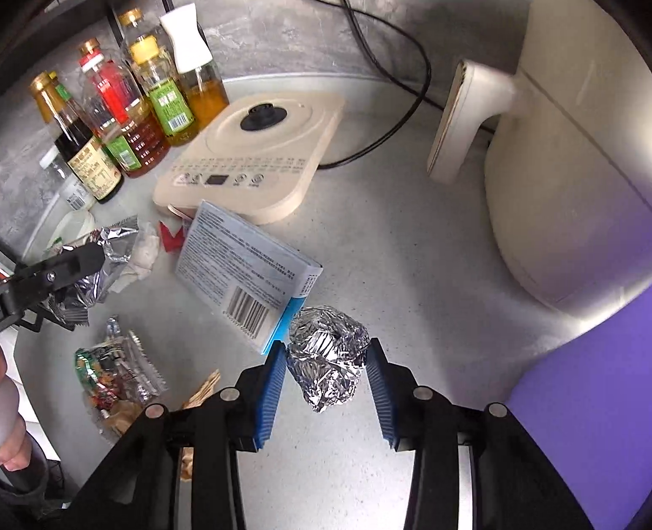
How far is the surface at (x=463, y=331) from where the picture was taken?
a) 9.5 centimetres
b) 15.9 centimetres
b
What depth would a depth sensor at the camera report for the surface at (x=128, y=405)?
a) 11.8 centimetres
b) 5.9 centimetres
a
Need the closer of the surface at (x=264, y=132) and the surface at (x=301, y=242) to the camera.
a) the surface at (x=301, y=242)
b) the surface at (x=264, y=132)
a
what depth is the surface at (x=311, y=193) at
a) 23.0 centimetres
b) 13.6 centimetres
a
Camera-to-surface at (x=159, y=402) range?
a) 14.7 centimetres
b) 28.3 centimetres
a
